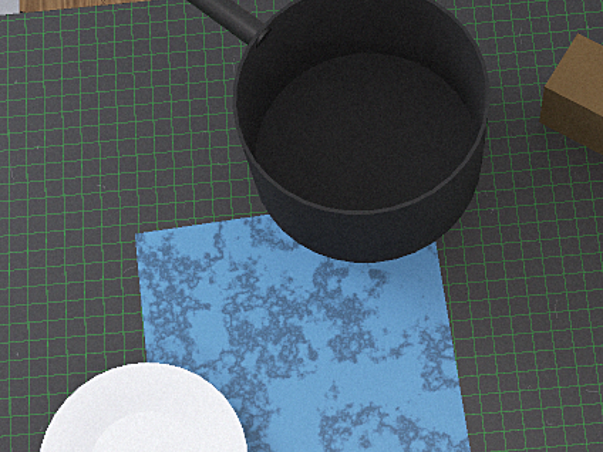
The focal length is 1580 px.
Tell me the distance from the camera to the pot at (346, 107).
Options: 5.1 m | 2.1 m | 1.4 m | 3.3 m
1.4 m
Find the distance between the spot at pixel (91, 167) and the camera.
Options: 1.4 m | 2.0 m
1.4 m
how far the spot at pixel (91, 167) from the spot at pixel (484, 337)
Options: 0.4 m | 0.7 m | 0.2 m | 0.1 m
0.4 m
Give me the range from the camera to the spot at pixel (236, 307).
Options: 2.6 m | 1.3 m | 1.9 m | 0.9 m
1.3 m
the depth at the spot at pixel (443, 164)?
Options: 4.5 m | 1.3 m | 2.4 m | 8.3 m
1.3 m
